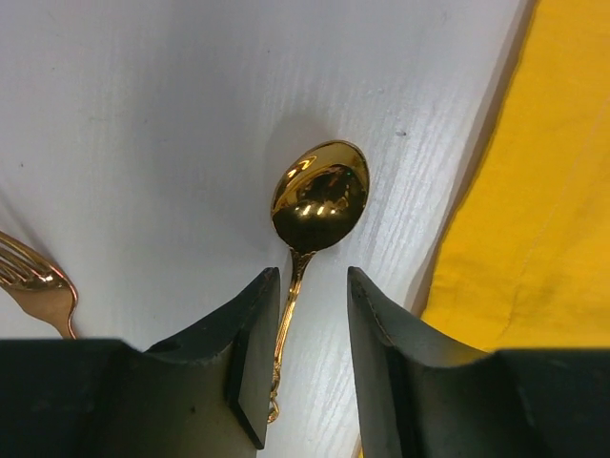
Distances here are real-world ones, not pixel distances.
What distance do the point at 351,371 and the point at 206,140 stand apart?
131 millimetres

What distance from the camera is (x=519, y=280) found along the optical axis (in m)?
0.172

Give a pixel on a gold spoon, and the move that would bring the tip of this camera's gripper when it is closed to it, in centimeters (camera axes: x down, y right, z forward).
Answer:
[319, 196], offset (-3.1, 0.3, -1.7)

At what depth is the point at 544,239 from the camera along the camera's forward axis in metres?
0.164

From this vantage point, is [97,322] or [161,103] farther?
[97,322]

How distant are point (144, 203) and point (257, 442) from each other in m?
0.092

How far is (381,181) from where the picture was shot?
0.479ft

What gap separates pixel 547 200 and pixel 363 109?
0.294 feet

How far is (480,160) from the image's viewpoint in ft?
0.479

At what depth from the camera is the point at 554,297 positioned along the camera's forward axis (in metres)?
0.179

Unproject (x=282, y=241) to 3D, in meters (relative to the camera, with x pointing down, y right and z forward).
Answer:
(0.005, -0.011, 0.153)

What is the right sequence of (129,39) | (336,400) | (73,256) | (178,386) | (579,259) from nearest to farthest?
1. (178,386)
2. (129,39)
3. (73,256)
4. (579,259)
5. (336,400)

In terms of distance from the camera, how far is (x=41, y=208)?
0.136 meters

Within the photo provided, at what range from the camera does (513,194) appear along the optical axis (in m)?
0.153

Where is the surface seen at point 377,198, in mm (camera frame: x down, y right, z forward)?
(-12, 27, 149)

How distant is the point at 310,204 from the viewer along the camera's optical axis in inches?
5.24

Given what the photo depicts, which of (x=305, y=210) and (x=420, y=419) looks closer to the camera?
(x=420, y=419)

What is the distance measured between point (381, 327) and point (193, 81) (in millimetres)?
98
